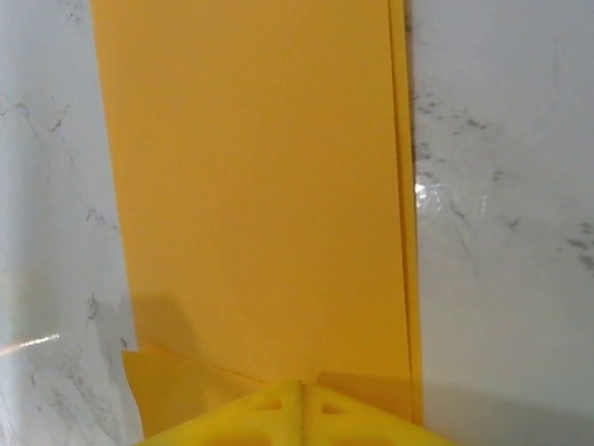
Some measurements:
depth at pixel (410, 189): 72 millimetres
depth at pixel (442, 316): 71 millimetres
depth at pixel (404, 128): 71 millimetres
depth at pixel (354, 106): 77 millimetres
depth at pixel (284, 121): 89 millimetres
